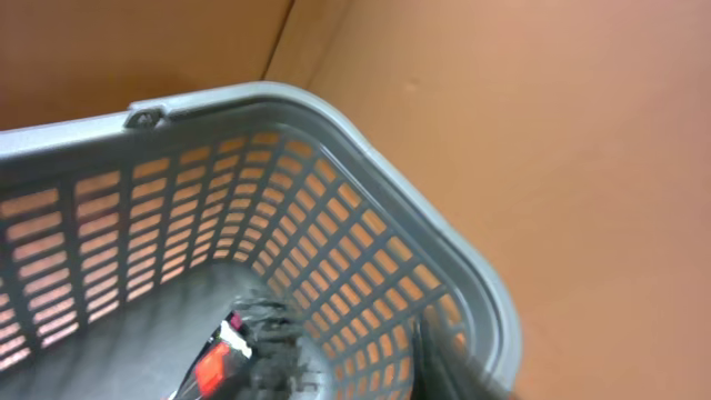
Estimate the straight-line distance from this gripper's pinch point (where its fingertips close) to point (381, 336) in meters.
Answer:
0.308

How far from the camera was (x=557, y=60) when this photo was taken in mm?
441

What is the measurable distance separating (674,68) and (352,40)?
1.446 ft

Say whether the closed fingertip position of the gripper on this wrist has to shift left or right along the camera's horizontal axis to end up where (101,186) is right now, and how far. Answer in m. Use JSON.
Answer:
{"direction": "left", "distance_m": 0.169}

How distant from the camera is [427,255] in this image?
1.048ft

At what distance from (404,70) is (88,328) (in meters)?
0.527

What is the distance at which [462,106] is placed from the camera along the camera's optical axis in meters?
0.532

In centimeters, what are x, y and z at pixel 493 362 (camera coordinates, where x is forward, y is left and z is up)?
(24.4, -9.4, -11.0)

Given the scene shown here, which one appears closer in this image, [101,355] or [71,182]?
[71,182]

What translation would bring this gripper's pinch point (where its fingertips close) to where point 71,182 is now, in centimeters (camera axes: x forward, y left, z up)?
(12.3, 17.3, 4.5)

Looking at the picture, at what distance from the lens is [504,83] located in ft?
1.596

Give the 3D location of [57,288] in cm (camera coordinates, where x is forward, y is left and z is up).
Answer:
(27.8, 23.3, -6.8)

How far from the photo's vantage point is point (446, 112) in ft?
1.809

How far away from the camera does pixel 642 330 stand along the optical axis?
1.520 feet

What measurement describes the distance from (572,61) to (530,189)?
16.9 cm

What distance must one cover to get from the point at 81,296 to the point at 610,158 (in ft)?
1.892

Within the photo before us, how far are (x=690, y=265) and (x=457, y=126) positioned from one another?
328 millimetres

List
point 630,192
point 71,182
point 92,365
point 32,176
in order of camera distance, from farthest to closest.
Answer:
point 630,192 → point 92,365 → point 71,182 → point 32,176

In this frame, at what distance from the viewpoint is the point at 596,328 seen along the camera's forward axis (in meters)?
0.500

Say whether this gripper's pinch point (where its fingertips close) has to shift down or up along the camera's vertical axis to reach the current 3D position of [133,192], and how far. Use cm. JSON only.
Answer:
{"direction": "up", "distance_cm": 4.0}

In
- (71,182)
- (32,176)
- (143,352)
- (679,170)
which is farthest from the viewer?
(679,170)

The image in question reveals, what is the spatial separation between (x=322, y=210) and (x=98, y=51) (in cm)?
31.1

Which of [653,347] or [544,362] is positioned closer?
[653,347]

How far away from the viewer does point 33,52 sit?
1.175 ft

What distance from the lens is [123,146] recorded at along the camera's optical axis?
22.7 cm

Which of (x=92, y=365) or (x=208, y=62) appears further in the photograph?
(x=208, y=62)

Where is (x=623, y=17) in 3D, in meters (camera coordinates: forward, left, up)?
(0.387, -0.290, 0.200)
